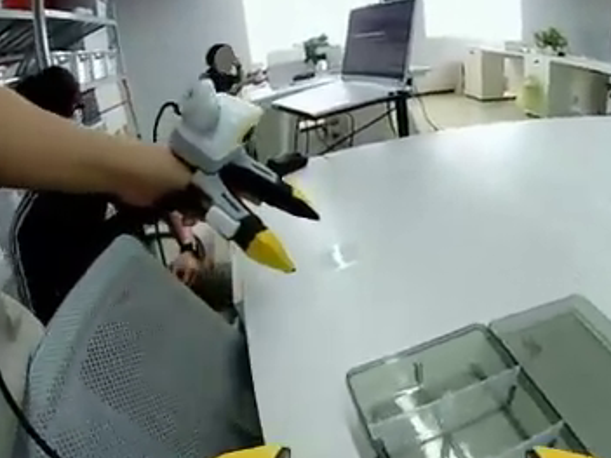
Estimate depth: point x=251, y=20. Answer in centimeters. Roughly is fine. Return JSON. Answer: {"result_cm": 352}
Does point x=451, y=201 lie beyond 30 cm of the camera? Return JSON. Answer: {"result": true}
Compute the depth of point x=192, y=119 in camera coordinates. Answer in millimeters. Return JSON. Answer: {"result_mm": 324}
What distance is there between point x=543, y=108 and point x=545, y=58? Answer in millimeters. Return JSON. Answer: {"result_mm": 556}
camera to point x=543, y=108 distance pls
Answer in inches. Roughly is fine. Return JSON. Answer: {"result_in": 121}
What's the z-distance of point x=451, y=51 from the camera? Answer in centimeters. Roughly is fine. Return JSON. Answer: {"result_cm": 388}
